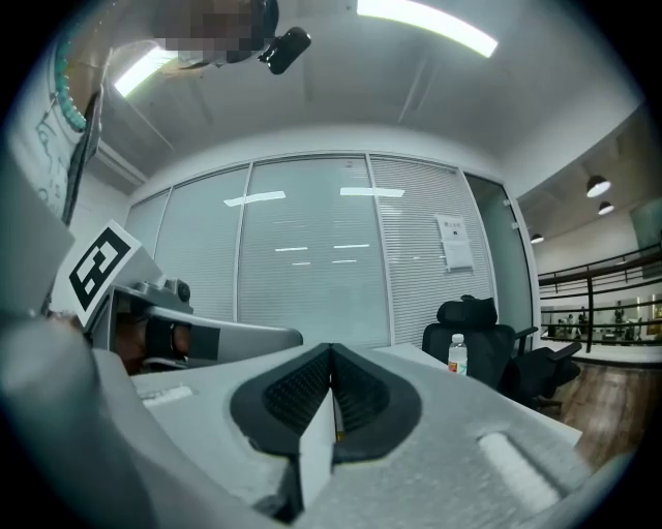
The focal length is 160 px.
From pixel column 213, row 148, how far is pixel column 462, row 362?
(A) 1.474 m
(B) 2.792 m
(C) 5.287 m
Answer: (B)
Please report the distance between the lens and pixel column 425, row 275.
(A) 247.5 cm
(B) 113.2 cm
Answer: (B)
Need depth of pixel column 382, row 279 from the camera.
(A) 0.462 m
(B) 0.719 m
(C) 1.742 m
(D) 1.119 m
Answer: (D)
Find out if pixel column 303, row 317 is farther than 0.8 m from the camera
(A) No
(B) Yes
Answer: (B)
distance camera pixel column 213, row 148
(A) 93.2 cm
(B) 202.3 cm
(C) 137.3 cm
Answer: (C)
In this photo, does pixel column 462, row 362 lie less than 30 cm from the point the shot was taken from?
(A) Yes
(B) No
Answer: (B)
